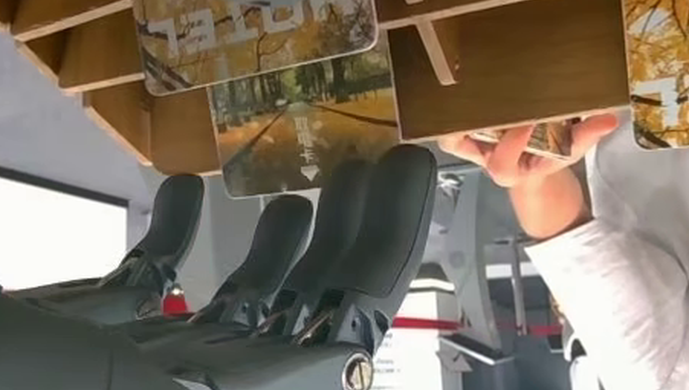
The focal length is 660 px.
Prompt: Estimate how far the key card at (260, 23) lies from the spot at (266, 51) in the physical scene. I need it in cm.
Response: 0.6 cm

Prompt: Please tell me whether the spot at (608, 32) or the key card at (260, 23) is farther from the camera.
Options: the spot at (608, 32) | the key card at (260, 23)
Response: the spot at (608, 32)

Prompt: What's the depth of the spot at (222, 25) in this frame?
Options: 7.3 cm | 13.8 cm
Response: 13.8 cm

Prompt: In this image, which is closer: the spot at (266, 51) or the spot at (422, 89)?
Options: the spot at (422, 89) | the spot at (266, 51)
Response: the spot at (266, 51)

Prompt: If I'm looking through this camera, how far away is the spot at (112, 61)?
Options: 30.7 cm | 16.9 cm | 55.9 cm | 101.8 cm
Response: 16.9 cm

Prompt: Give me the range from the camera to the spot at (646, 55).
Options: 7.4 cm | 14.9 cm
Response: 14.9 cm

